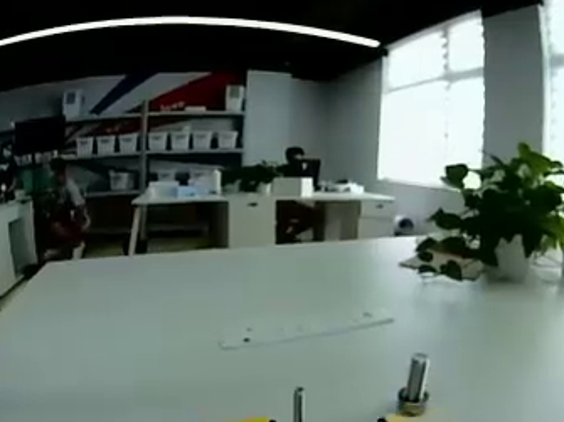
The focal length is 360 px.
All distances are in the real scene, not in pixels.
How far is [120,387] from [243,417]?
0.516ft

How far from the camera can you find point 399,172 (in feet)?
13.960

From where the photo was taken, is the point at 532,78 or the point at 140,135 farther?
the point at 140,135

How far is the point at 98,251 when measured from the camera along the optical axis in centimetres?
402.4

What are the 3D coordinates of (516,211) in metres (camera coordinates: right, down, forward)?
(0.498, -0.015, 0.643)

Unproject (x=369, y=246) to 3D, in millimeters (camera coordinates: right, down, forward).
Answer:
(280, 111, 1107)

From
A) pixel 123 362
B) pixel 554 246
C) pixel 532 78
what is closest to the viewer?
pixel 123 362

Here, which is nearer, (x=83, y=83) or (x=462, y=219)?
(x=462, y=219)

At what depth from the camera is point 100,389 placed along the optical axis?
0.337 metres

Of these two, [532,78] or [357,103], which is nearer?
[532,78]

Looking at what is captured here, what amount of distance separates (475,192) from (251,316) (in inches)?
26.40

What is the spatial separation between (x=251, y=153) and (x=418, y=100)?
271.5cm

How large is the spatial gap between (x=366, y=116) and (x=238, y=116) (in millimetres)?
1980

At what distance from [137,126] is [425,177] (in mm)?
4134

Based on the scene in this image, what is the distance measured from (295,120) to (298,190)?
2.596 meters

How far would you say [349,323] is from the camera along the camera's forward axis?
20.93 inches

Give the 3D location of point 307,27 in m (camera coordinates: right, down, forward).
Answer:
(0.232, -2.087, 3.627)

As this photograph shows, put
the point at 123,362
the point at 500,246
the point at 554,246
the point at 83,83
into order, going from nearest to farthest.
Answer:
1. the point at 123,362
2. the point at 500,246
3. the point at 554,246
4. the point at 83,83

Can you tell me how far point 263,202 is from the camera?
3.535 m

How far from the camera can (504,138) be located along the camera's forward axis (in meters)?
2.599

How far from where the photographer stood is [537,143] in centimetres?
221.7

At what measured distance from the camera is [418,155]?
12.873 ft

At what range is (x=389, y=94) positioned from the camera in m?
4.520
